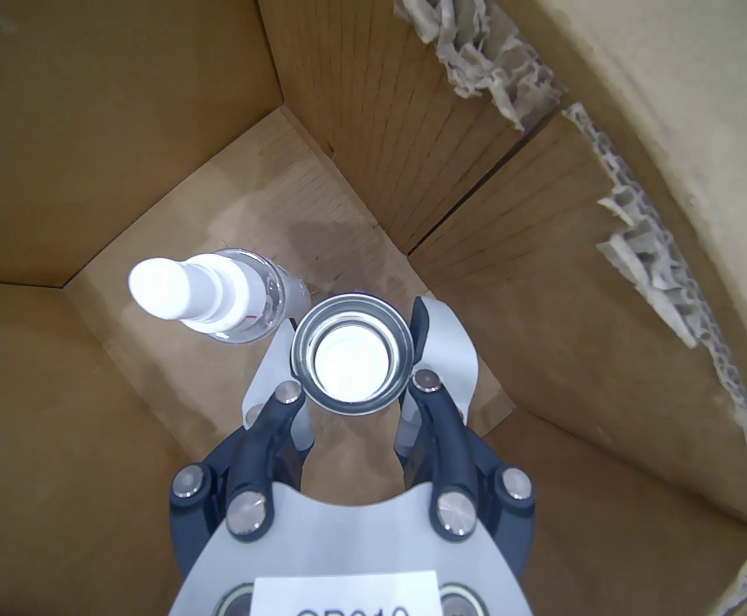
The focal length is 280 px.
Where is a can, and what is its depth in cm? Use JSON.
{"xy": [351, 349], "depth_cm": 9.1}
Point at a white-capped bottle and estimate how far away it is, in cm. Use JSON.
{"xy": [234, 296], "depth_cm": 9.2}
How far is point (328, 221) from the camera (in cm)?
20.1
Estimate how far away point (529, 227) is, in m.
0.080
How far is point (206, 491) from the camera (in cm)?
6.7
